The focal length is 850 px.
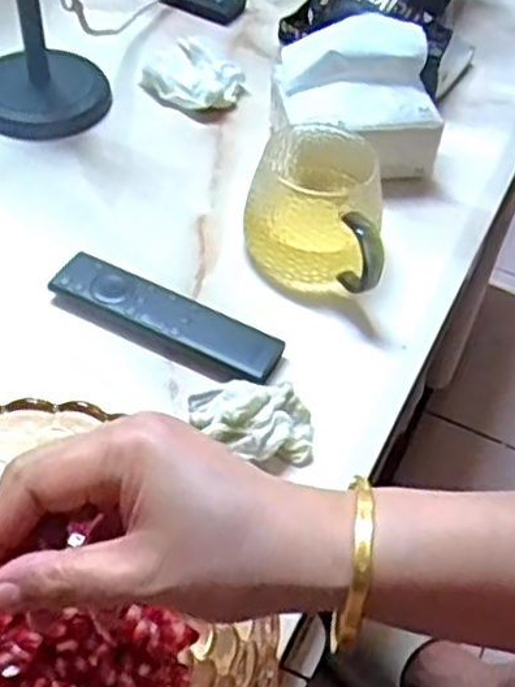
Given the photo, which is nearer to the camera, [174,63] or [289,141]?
[289,141]

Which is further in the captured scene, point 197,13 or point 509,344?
point 509,344

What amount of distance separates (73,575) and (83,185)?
1.352 feet

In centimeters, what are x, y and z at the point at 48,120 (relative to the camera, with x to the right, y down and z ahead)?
(-16.3, -17.5, 67.0)

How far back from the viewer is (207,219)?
0.643 meters

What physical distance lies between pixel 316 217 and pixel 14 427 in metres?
0.235

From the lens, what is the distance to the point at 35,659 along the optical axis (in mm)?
390

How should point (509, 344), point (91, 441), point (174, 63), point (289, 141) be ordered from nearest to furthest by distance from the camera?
1. point (91, 441)
2. point (289, 141)
3. point (174, 63)
4. point (509, 344)

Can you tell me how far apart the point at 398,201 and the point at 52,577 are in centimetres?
45.1

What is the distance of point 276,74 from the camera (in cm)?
65.8

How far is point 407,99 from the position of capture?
2.083 ft

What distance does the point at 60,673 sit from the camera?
15.38 inches

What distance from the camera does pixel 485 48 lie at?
807 millimetres

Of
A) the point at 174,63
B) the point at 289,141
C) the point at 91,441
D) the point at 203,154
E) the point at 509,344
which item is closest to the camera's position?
the point at 91,441

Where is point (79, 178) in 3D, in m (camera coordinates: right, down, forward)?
(-0.136, -0.127, 0.657)

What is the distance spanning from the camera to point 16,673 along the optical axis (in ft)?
1.271

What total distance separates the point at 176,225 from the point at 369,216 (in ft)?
0.521

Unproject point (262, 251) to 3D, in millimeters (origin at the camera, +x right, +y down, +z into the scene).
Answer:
(3, -64, 586)

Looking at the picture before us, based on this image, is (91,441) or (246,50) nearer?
(91,441)

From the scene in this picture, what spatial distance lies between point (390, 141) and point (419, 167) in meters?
0.037

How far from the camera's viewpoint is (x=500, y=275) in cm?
127.4

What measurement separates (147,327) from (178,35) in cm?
35.5

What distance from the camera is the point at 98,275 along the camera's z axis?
0.569 meters
